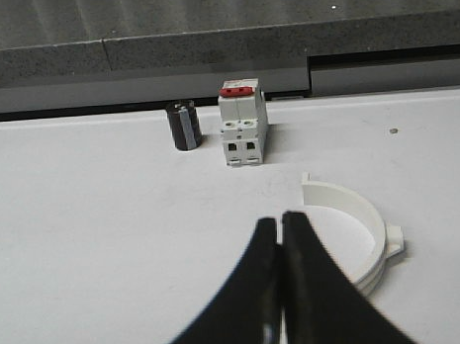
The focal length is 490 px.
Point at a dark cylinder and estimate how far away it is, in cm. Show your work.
Location: (182, 112)
Endpoints: (178, 101), (191, 148)
Size in the image = √((191 − 178)² + (148 − 101)²) = 49 px
Actual size ≈ 5.0 cm
Depth = focal length × actual size ÷ size in the image = 490 × 5.0 ÷ 49 = 50.0 cm
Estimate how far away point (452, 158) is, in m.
0.439
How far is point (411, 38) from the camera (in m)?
0.519
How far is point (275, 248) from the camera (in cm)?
9.6
